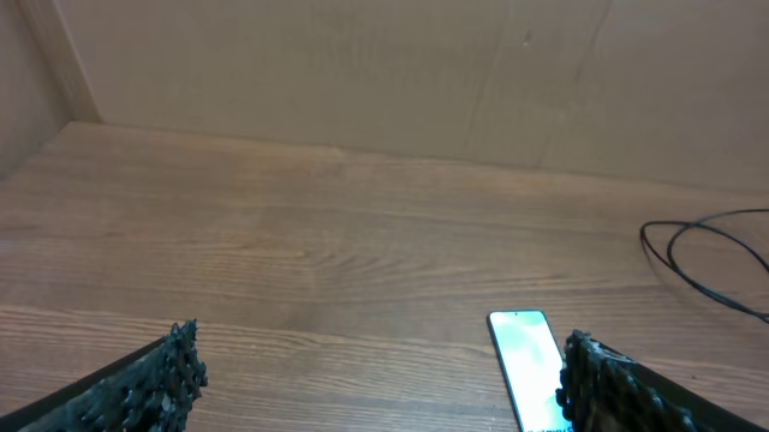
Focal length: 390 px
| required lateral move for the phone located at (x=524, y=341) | right |
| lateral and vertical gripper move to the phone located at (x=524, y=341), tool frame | 17 cm to the right; 27 cm down |
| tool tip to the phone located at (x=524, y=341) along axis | 29 cm |
